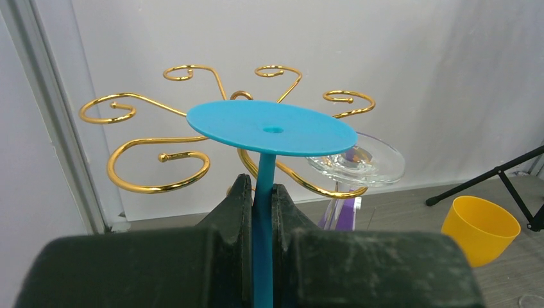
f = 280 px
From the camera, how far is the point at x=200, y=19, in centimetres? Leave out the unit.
43.9

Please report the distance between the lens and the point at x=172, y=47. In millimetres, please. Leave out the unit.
449

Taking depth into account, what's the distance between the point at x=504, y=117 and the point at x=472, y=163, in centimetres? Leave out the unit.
14.2

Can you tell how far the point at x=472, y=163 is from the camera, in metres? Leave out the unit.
0.776

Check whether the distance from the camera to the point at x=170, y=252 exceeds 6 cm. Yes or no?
no

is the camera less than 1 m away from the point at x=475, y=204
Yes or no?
yes

